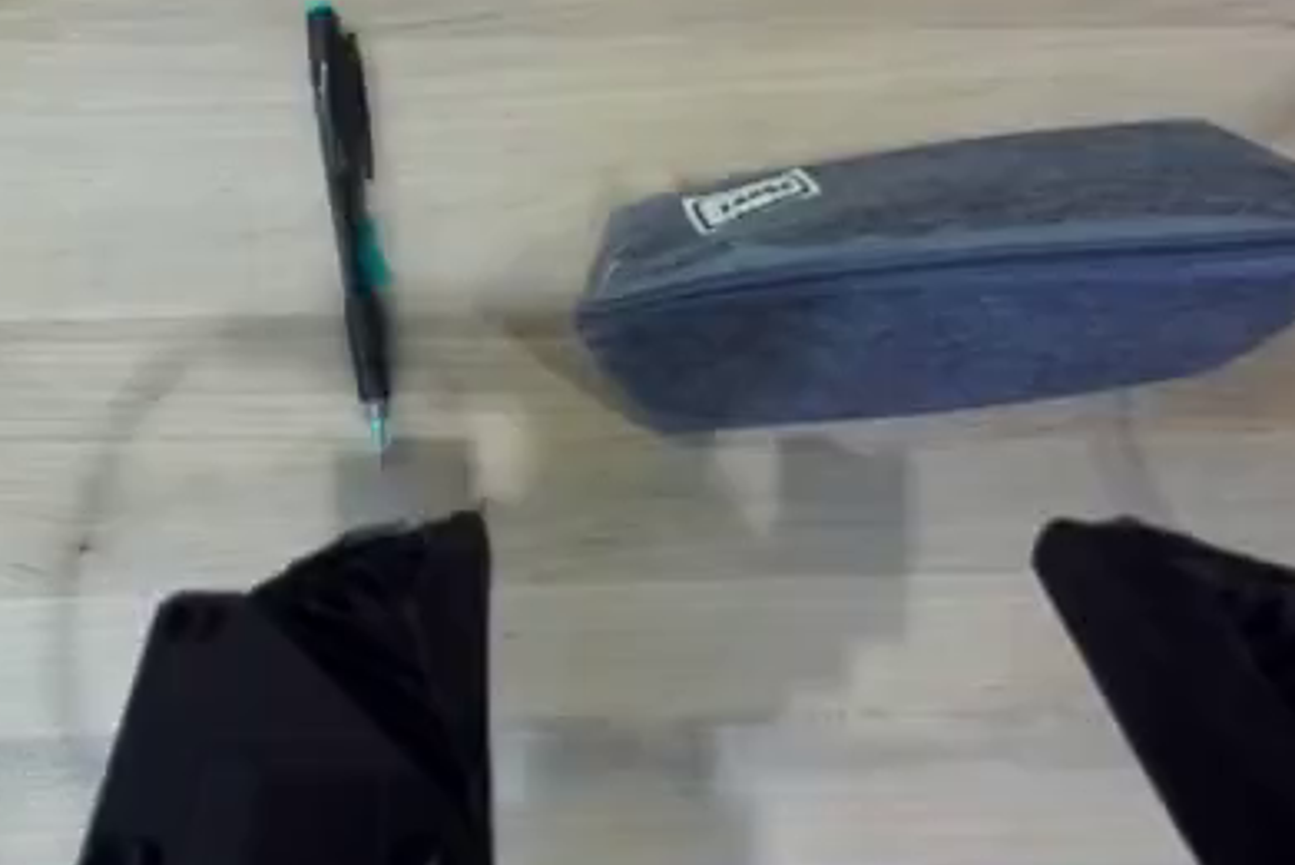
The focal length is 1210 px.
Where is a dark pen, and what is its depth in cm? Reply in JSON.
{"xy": [339, 61], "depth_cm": 38.9}
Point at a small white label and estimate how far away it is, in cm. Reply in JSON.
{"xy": [713, 210], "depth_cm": 35.0}
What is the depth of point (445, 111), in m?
0.399
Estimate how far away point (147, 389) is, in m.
0.399
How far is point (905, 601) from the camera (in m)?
0.409
